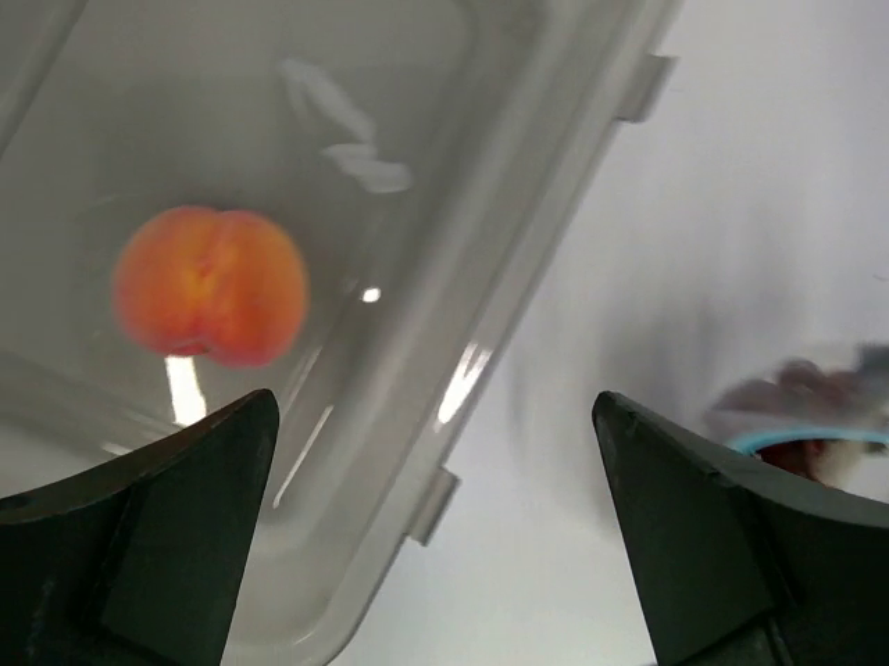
How deep is the orange peach at column 211, row 280 relative to the fingertips, in the gripper's pointing direction in cm? Answer: 7.7
Relative to the TCP, is the orange peach at column 211, row 280 off to the right? Answer yes or no. Answer: No
